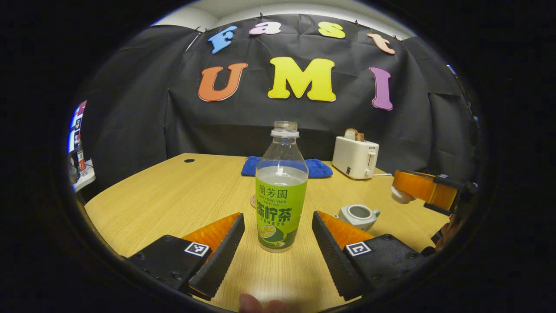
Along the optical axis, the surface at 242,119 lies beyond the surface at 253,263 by forty-nine centimetres.
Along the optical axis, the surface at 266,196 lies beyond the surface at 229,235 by four centimetres.
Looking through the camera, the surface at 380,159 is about sixty-two centimetres away.
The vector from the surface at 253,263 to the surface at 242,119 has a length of sixty-three centimetres.
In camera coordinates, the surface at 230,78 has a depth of fifty-eight centimetres.
